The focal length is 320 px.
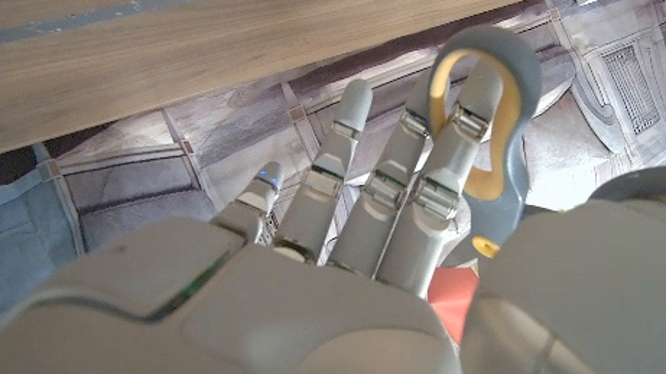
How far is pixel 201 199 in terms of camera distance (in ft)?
1.91

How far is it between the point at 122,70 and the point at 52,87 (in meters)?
0.07

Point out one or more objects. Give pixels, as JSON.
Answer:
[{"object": "scissors", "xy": [497, 140]}]

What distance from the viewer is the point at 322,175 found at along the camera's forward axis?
123 millimetres

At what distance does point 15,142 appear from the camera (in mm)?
492

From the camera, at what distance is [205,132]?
22.73 inches

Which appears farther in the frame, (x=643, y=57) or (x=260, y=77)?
(x=643, y=57)

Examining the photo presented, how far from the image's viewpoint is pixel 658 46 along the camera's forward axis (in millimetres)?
681

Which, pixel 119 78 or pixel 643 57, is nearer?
pixel 119 78

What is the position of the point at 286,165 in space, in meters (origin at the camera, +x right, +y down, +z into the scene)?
(-0.075, -0.035, 0.578)

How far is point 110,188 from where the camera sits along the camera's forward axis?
1.783ft

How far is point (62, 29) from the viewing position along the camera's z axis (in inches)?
11.86

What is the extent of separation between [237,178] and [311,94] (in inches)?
7.32

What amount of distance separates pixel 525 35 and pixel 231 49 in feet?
1.93

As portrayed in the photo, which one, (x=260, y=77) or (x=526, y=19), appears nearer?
(x=260, y=77)

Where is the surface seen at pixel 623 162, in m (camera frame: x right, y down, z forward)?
(0.651, -0.051, 0.630)

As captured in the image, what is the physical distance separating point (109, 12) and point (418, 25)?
45.8 centimetres

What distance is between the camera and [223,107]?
0.58 m
